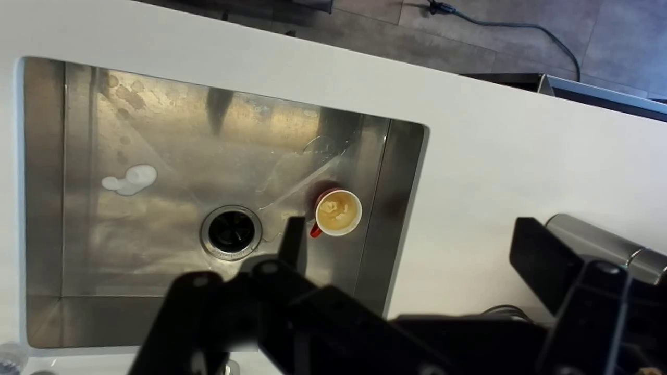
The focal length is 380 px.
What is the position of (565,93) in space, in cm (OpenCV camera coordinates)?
(71.4, -30.0, 119.6)

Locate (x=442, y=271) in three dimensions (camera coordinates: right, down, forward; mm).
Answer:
(206, 161, 747)

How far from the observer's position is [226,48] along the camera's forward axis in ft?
1.73

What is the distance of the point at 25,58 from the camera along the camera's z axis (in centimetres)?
46.7

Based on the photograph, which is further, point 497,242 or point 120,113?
point 497,242

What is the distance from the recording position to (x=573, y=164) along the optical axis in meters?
0.76

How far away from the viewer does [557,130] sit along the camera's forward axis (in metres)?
0.73

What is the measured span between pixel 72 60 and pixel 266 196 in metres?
0.39

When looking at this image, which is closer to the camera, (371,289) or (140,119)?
(140,119)

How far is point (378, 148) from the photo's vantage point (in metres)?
0.81

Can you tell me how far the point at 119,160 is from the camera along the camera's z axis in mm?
670

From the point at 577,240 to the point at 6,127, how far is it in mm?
939

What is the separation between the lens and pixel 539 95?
0.69 meters

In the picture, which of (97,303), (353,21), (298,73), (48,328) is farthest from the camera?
(353,21)

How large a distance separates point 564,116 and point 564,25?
165.8 cm

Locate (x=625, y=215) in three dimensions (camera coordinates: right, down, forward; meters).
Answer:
(0.637, 0.059, 0.846)

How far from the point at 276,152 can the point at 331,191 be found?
0.442 ft

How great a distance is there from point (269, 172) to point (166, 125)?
0.20m

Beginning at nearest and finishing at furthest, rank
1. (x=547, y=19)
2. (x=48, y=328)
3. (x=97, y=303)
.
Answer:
(x=48, y=328), (x=97, y=303), (x=547, y=19)

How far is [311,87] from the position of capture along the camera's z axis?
0.58 meters

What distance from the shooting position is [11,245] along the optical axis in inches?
19.78

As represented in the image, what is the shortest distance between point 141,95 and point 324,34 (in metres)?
1.21
